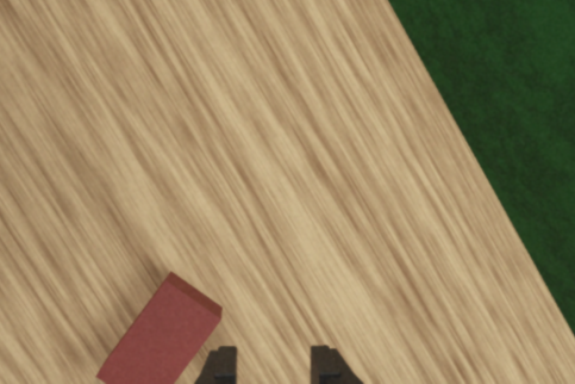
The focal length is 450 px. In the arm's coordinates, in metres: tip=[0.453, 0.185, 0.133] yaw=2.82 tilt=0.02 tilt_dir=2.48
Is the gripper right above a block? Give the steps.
Block: pixel (163, 335)
Where the gripper would land: (258, 284)
Error right in the picture: about -0.053 m
Error up in the picture: about -0.022 m
Picture right, in the arm's axes = (cos(yaw), sin(yaw)) = (cos(2.82), sin(2.82)) = (-0.949, 0.316)
Picture up, in the arm's axes = (-sin(yaw), cos(yaw)) = (-0.316, -0.949)
Move = error right * picture right + error up * picture up = -0.053 * (-0.949, 0.316) + (-0.022) * (-0.316, -0.949) = (0.057, 0.004) m
Target = tip + move = (0.453, 0.185) + (0.057, 0.004) = (0.510, 0.189) m
Distance to move = sqrt(0.057^2 + 0.004^2) = 0.057 m
Lined up (within 0.02 m)? 0.057 >= 0.02, so no
